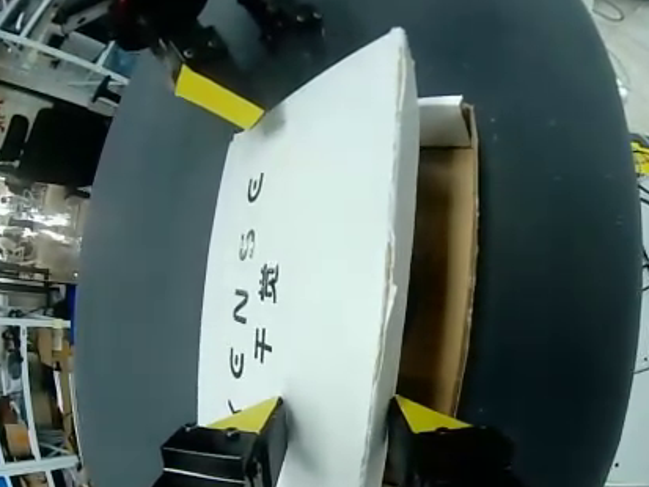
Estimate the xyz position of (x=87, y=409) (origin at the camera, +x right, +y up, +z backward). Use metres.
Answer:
(-0.415, -0.267, -0.408)

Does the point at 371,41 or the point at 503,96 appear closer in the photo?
the point at 503,96

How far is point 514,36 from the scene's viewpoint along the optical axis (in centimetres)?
15.7

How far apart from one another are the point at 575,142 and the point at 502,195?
0.06 meters

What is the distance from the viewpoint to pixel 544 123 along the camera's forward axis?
0.14 meters

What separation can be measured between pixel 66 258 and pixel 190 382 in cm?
388.0

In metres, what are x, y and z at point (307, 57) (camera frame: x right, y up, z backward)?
(-0.016, 0.158, -0.248)

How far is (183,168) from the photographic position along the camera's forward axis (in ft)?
1.02

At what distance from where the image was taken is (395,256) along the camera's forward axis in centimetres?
9.6

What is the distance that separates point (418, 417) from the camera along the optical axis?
3.39 inches

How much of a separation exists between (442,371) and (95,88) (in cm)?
316.5

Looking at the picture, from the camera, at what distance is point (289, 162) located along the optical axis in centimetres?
15.1

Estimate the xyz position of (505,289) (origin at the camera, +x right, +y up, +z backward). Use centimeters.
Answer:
(8.6, -2.0, -14.0)

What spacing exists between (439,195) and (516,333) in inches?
3.02

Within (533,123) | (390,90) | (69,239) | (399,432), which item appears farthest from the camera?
(69,239)

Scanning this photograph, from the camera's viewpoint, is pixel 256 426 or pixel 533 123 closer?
pixel 256 426

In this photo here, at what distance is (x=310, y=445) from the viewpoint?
104 mm

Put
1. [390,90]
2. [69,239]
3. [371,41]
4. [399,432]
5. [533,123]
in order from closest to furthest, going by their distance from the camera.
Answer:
[399,432], [390,90], [533,123], [371,41], [69,239]

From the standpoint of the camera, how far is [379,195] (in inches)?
4.01

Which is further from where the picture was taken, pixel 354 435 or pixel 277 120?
pixel 277 120

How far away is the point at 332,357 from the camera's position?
0.10 metres

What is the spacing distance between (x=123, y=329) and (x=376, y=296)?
0.36 meters

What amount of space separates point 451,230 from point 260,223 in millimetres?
90
